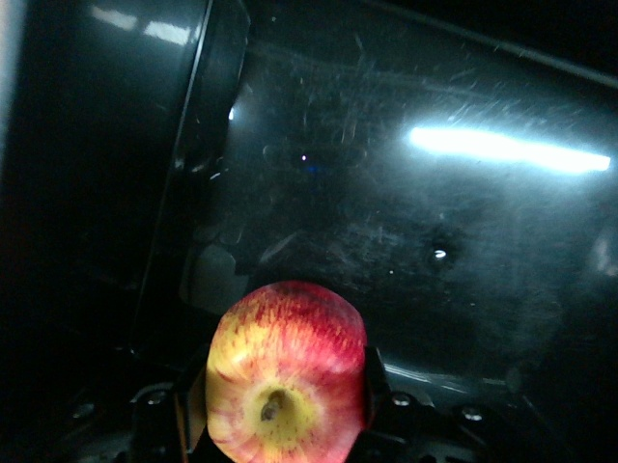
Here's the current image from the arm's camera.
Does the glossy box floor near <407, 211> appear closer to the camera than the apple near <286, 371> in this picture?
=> no
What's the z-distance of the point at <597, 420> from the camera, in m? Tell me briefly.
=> The depth of the point at <597, 420> is 0.214 metres.
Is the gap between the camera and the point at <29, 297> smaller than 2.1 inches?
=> no
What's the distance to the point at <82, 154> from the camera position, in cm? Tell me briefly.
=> In camera coordinates, the point at <82, 154> has a depth of 13.2 centimetres.
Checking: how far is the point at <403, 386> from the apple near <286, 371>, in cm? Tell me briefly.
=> The point at <403, 386> and the apple near <286, 371> are 10.9 centimetres apart.
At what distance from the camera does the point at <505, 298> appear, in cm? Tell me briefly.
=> In camera coordinates, the point at <505, 298> has a depth of 20.1 centimetres.
